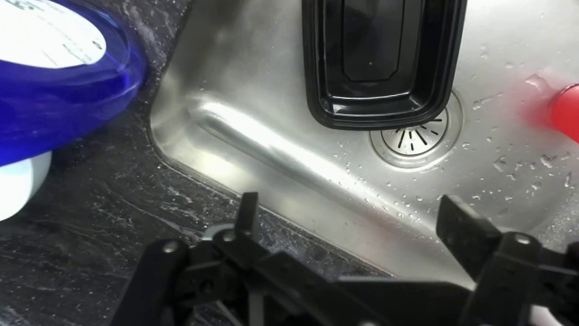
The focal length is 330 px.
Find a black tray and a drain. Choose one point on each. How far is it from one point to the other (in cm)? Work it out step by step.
Black tray: pixel (382, 43), depth ≈ 37.2 cm
Drain: pixel (415, 146), depth ≈ 42.8 cm
Difference across the image ≈ 12.6 cm
Depth difference = 42.8 - 37.2 = 5.6 cm
Distance = √(difference across the image² + depth difference²) = √(12.6² + 5.6²) = 13.8 cm
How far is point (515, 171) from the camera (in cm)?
43.1
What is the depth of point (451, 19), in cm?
32.2
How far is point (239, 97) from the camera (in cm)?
39.3
